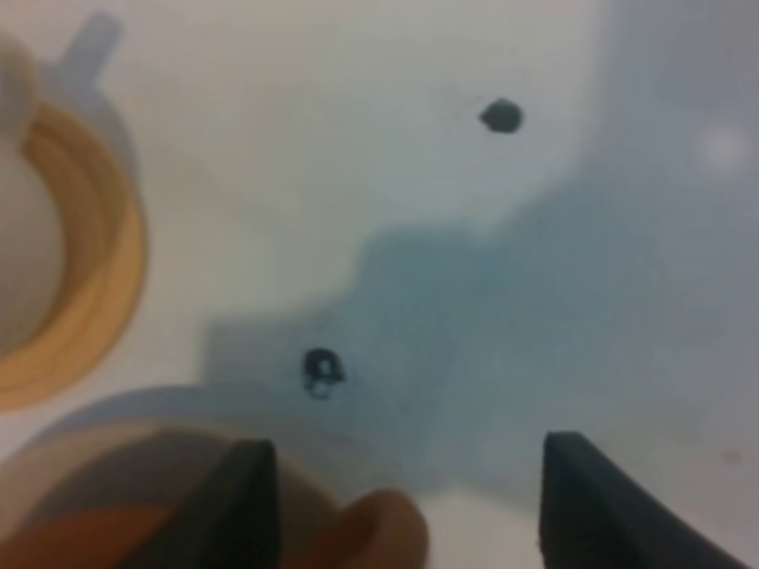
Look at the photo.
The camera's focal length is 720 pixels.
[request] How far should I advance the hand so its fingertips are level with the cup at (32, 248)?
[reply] 3.5 cm
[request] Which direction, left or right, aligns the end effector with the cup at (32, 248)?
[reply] Left
